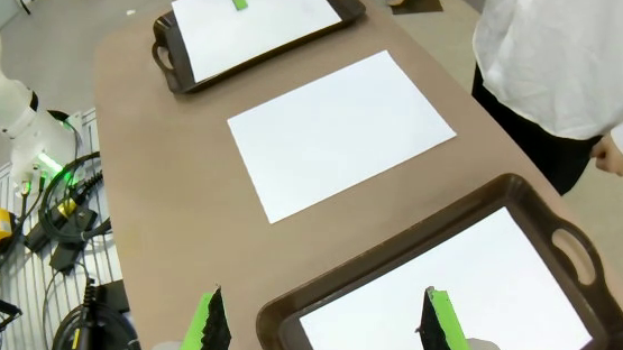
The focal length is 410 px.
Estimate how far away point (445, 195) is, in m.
0.524
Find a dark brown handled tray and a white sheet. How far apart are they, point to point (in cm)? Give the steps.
Dark brown handled tray: at (286, 346), depth ≈ 45.1 cm
White sheet: at (338, 130), depth ≈ 60.3 cm
Difference across the image ≈ 27.9 cm
Depth difference = 60.3 - 45.1 = 15.2 cm
Straight-line distance = √(difference across the image² + depth difference²) = √(27.9² + 15.2²) = 31.8 cm
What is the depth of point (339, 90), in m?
0.644
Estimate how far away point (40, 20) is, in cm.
295.8
